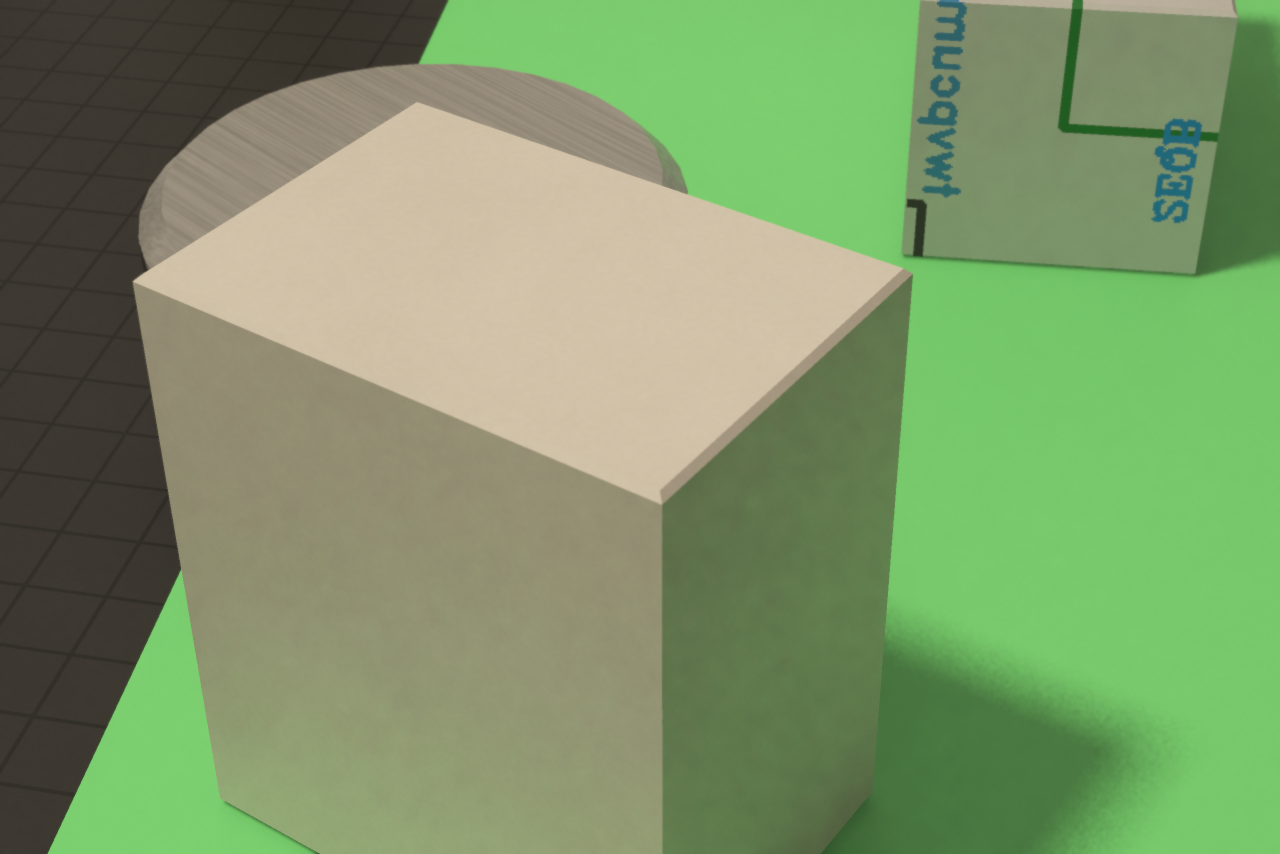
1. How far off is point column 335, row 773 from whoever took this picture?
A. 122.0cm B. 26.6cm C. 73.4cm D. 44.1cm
B.
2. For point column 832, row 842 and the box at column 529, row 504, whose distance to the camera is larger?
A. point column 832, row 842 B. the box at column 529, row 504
A.
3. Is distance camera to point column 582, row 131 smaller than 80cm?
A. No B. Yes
B.
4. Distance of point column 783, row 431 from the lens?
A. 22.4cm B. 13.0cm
A.
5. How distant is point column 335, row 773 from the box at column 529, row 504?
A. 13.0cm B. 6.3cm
B.
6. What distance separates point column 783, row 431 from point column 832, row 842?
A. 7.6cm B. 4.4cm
A.
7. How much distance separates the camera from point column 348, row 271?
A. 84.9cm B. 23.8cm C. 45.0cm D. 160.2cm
B.
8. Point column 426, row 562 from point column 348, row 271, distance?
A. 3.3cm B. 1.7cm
A.
